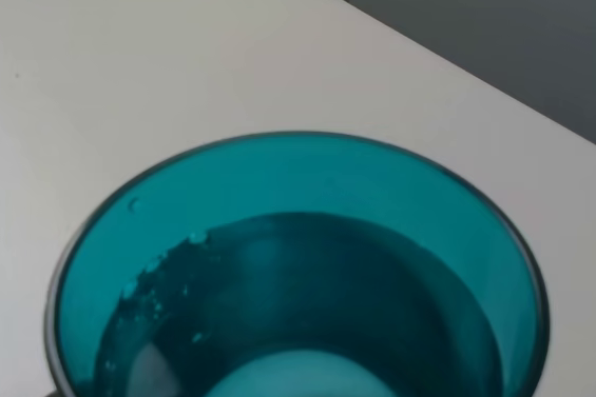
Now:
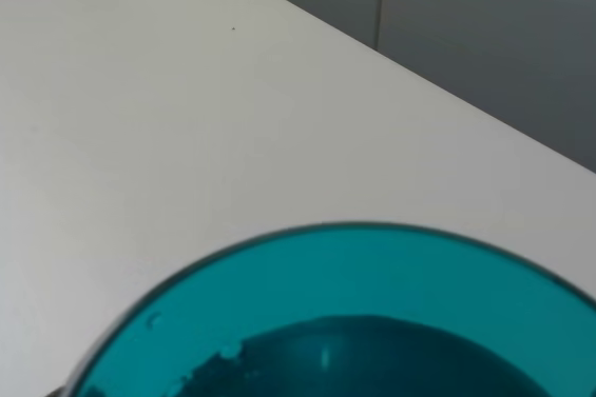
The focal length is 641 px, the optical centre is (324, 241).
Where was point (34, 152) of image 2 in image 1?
[19, 97]
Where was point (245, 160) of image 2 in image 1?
[218, 103]
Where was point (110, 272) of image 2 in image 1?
[95, 204]
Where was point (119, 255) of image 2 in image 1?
[103, 189]
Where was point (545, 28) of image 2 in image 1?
out of view
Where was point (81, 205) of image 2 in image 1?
[66, 145]
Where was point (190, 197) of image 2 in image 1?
[167, 137]
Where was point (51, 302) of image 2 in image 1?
[42, 230]
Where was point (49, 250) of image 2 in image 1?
[38, 185]
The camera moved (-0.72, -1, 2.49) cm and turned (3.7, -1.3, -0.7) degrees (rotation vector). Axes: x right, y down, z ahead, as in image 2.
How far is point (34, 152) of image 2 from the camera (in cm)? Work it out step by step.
Match in image 1: (19, 97)
Lens distortion: small
Without the rotation = (19, 97) rotated by (-3.7, 1.3, 0.7) degrees = (42, 138)
Parallax in y = 138 - 152 = -14 px
Pixels from centre = 138 - 241 = -103 px
Depth = (focal length * move down - pixels from centre * move ahead) / parallax = (641 * (-1) - (-103) * 2.49) / (-14) = (-641 - (-256.47)) / (-14) = -384.53 / (-14) = 27.5 cm
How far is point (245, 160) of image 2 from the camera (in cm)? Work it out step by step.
Match in image 1: (218, 103)
Lens distortion: small
Without the rotation = (218, 103) rotated by (-3.7, 1.3, 0.7) degrees = (235, 145)
Parallax in y = 145 - 160 = -15 px
Pixels from centre = 145 - 241 = -96 px
Depth = (focal length * move down - pixels from centre * move ahead) / parallax = (641 * (-1) - (-96) * 2.49) / (-15) = (-641 - (-239.04)) / (-15) = -401.96 / (-15) = 26.8 cm
